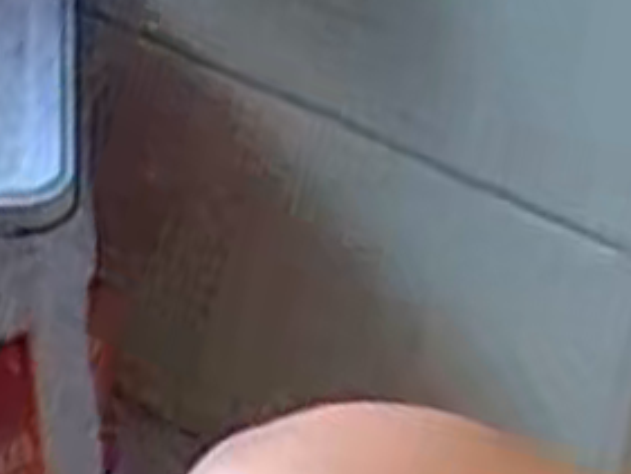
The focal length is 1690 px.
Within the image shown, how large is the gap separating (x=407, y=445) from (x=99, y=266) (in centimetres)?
36.7

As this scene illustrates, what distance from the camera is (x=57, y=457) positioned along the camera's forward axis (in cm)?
82.1

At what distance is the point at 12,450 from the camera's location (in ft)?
2.64

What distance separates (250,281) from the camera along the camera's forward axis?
0.79 m

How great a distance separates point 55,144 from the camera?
0.72m

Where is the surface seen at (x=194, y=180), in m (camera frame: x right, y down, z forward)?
(-0.054, -0.025, 0.752)

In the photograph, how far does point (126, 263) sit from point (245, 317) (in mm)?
64

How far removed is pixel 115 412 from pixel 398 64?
265mm

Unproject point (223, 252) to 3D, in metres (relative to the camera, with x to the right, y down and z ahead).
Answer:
(-0.042, 0.007, 0.776)

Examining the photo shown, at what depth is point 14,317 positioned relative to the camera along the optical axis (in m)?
0.76

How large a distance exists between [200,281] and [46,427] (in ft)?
0.34

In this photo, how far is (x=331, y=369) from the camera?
837 millimetres

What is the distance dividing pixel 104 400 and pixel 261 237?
12.7cm

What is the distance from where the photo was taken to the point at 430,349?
2.594 ft

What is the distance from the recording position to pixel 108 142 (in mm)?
741

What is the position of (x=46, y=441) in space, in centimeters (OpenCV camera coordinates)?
(-13.1, 9.9, 81.1)

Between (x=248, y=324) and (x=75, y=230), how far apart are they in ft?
0.37

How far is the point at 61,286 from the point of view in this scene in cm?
75.9
